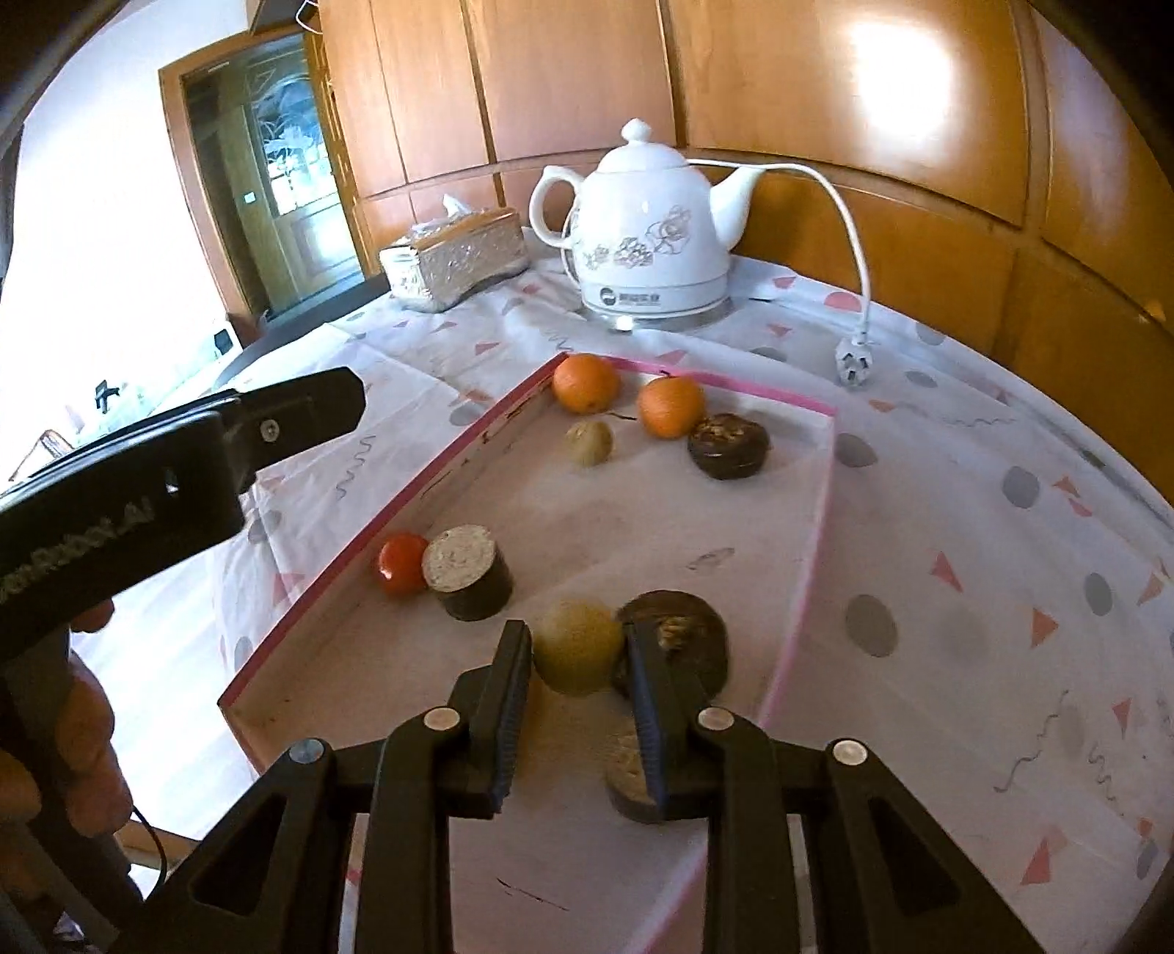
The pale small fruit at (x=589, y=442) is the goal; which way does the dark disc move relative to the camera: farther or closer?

farther

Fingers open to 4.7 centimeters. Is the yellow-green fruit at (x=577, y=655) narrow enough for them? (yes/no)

yes

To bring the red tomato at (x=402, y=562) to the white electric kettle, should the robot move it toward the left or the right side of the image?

right

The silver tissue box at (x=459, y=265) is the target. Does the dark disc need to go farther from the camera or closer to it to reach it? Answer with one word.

farther

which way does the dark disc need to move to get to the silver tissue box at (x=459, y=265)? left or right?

left

